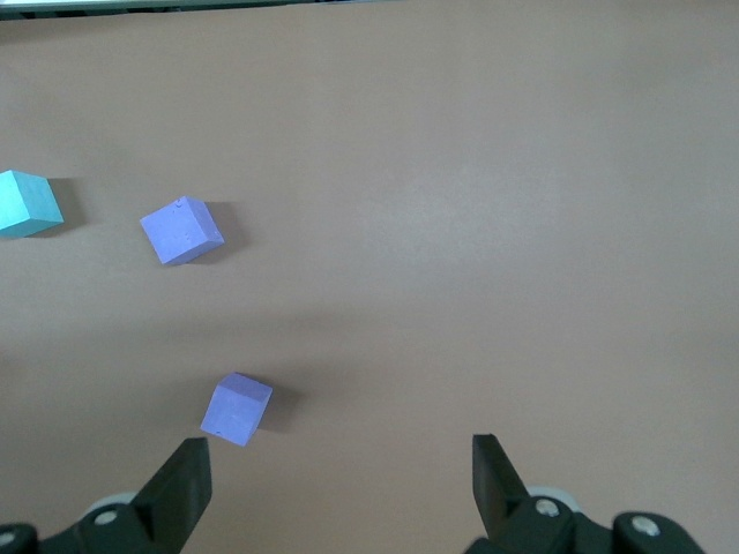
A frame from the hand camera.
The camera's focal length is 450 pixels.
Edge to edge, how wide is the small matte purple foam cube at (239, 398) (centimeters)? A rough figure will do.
6 cm

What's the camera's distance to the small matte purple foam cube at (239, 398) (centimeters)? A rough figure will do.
53 cm

